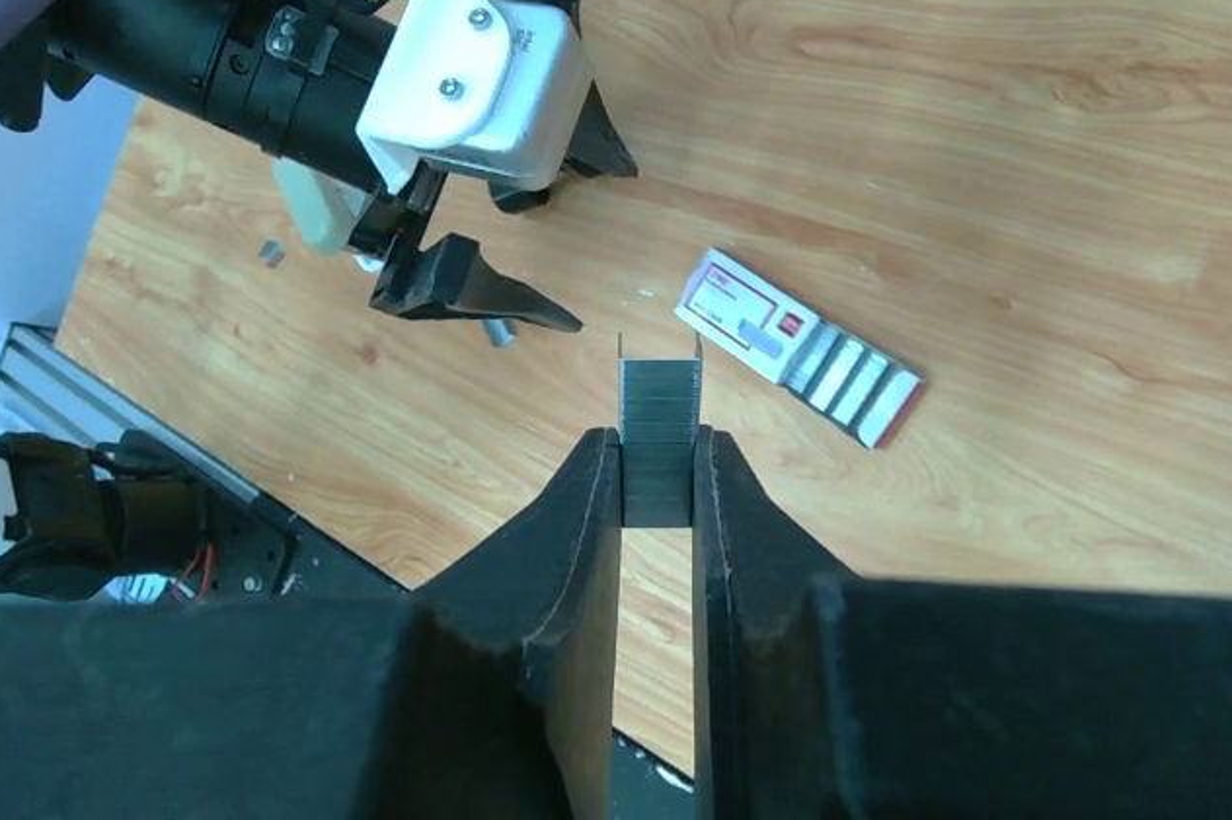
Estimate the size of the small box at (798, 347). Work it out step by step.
Physical size ≈ 12.1 cm
Endpoints: (692, 277), (900, 415)
Size in the image = √((900 - 692)² + (415 - 277)²) = 250 px
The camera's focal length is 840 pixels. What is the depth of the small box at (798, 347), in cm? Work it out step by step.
Distance from the camera = focal length × physical size / size in the image = 840 × 12.1 / 250 = 40.7 cm
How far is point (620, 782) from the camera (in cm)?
41.4
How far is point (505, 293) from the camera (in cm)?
31.0
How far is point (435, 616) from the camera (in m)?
0.040
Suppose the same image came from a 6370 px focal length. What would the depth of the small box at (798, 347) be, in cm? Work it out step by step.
Distance from the camera = focal length × physical size / size in the image = 6370 × 12.1 / 250 = 308.3 cm
